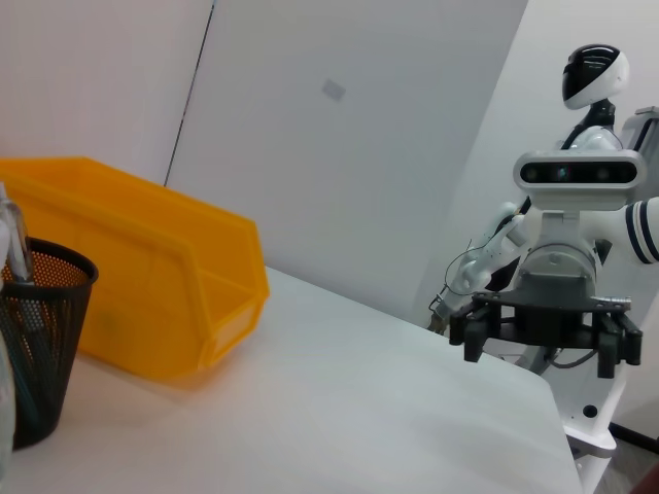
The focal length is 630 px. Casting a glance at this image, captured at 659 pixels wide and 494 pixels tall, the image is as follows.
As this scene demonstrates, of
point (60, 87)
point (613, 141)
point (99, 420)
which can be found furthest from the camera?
point (613, 141)

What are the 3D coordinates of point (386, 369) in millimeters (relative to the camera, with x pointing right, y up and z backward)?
(67, -125, -653)

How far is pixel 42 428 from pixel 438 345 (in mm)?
521

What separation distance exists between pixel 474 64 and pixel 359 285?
1.085 feet

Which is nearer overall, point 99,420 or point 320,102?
point 99,420

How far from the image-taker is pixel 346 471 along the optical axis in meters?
0.447

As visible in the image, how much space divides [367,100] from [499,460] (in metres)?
0.497

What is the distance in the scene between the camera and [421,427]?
0.554 m

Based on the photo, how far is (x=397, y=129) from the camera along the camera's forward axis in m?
0.843

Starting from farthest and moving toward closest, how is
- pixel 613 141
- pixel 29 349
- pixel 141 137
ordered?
1. pixel 613 141
2. pixel 141 137
3. pixel 29 349

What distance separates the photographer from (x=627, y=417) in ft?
9.052

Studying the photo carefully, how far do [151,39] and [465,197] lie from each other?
1.983 metres

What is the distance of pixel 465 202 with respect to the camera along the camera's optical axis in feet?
8.457

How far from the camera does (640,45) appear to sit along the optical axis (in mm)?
2375

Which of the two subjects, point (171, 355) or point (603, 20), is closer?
point (171, 355)

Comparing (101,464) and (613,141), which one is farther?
(613,141)

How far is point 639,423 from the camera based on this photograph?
2.753m

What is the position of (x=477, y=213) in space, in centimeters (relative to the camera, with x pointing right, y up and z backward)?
(63.0, 14.8, -256.3)

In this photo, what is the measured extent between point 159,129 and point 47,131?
22.7 cm

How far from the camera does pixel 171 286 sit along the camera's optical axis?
1.468 ft

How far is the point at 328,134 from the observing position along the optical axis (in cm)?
86.5

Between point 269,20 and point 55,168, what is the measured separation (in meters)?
0.422

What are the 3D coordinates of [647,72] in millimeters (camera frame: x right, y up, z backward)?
(1221, 669, -2384)
